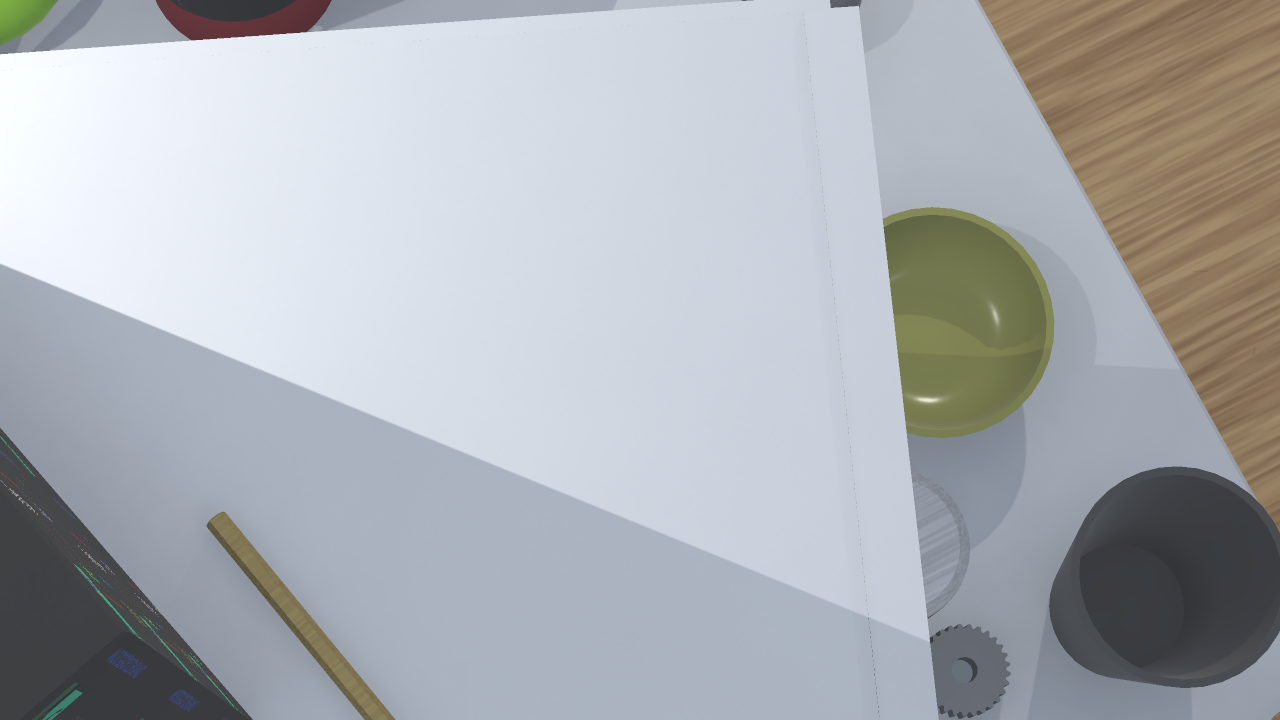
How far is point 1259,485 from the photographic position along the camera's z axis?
196.9 centimetres

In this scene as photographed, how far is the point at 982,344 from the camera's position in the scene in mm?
1041

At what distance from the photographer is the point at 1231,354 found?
1988mm

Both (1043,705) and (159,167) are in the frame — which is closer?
(159,167)

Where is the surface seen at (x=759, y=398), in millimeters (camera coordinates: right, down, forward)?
(28, 9, 624)

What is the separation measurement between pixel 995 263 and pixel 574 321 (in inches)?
17.32

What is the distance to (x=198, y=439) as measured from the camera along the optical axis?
61.6cm

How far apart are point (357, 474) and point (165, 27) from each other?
1.583ft

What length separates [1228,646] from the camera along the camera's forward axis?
37.70 inches

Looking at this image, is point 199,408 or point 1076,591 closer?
point 199,408

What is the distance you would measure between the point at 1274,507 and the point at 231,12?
1167 millimetres

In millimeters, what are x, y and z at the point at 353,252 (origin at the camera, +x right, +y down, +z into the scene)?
(-67, -25, 627)

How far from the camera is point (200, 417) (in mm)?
617

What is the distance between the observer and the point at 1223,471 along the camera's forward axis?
1.039 metres

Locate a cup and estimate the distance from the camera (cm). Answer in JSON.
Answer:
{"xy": [1170, 581], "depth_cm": 102.5}

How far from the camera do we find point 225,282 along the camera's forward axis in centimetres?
62.4

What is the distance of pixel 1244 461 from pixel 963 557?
3.708 ft

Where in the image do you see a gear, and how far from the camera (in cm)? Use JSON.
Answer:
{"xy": [982, 667], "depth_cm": 100.8}

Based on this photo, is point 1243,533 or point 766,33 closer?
point 766,33
